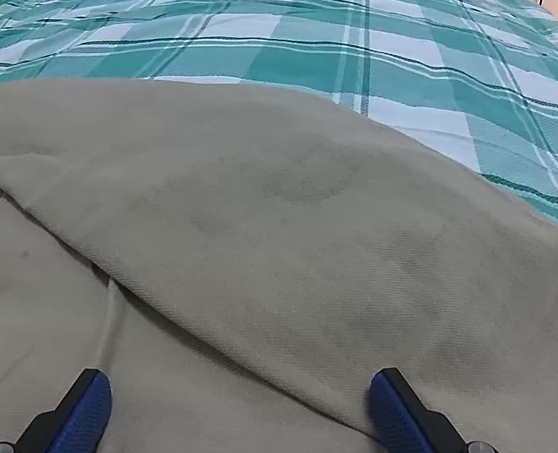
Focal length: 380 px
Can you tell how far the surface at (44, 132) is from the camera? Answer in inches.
~8.8 inches.
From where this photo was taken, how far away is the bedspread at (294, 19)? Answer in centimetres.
~40.4 centimetres.
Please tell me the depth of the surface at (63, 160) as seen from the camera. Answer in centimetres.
~20.4 centimetres.
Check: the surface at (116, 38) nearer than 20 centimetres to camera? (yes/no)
No.
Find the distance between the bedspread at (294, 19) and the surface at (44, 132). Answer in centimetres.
~31.1 centimetres.
